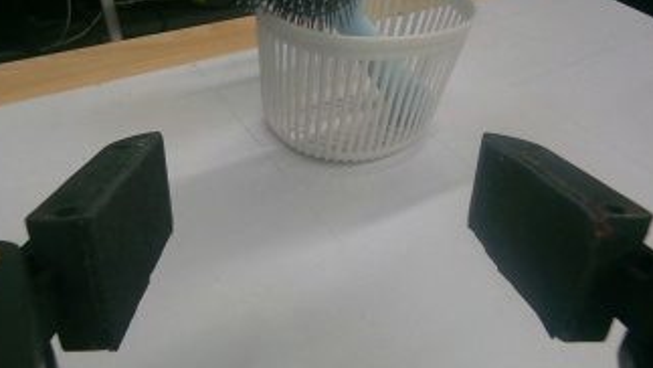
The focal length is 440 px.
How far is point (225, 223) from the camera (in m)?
0.257
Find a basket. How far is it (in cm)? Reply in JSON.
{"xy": [352, 87], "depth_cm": 25.0}
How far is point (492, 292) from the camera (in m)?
0.239
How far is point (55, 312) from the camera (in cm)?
7.3
